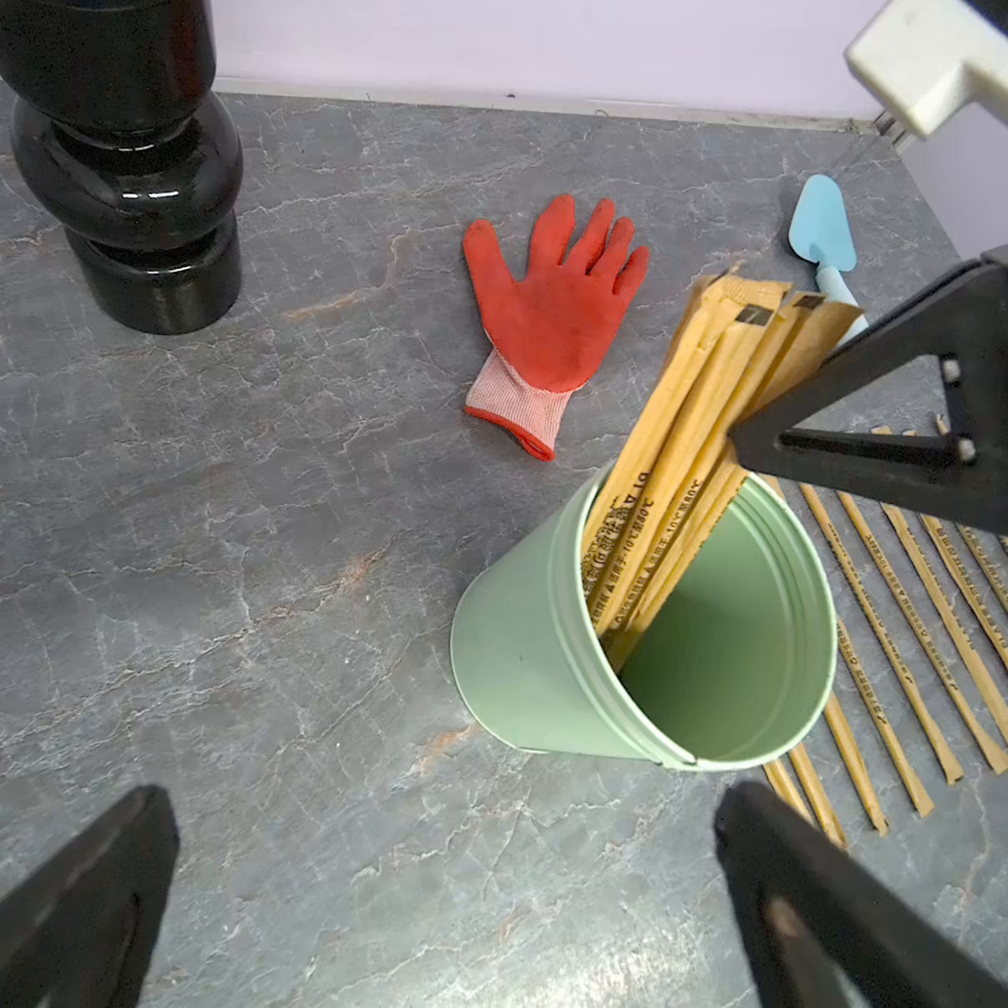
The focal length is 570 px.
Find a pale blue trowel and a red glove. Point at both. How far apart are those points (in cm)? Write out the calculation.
Pale blue trowel: pixel (817, 233), depth: about 52.2 cm
Red glove: pixel (554, 317), depth: about 41.3 cm
Difference in the image plane: about 28.5 cm
Depth difference = 52.2 - 41.3 = 10.9 cm
Distance = sqrt(difference in the image plane^2 + depth difference^2) = sqrt(28.5^2 + 10.9^2) = 30.5 cm
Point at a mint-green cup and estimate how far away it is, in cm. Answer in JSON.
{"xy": [756, 627], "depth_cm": 23.6}
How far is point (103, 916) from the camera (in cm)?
7.7
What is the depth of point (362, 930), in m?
0.269
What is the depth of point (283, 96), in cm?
44.2
